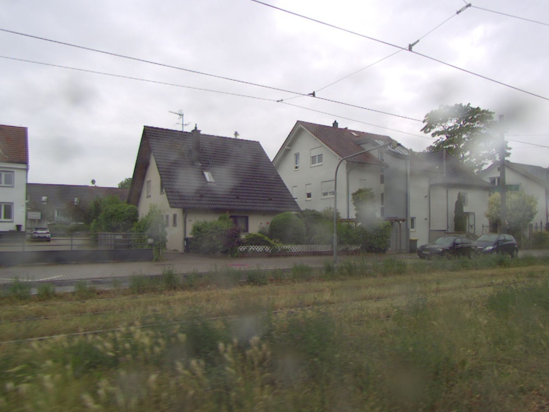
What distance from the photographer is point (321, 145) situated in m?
35.8

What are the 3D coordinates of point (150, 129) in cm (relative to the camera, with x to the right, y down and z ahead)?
(-933, -547, 3014)

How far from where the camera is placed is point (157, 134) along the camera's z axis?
98.4ft

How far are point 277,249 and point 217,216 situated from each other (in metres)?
4.76

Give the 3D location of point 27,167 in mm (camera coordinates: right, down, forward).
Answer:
(-23897, -3533, 38070)

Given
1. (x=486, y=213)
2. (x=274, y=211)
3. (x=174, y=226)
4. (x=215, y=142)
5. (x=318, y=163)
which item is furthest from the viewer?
(x=486, y=213)

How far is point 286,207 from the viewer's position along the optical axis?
29.8 metres

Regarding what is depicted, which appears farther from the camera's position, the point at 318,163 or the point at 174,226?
the point at 318,163

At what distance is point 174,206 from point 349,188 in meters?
15.3

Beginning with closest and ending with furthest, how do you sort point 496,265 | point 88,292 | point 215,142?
point 88,292, point 496,265, point 215,142

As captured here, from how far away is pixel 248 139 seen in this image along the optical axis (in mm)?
35198

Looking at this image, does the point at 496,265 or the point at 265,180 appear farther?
the point at 265,180

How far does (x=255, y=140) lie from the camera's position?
3546cm

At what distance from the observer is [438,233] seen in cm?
4120

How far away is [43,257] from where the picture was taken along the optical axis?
17.2 meters

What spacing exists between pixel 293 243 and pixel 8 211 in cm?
2946

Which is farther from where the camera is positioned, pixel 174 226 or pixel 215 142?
pixel 215 142

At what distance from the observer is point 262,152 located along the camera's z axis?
3428 centimetres

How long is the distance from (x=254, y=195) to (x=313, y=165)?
31.1 feet

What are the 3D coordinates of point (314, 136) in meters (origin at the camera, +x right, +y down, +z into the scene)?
(3.41, -5.83, 35.91)

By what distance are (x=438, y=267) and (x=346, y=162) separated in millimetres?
18335

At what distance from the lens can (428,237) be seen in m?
42.1

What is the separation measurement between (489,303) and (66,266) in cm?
1560
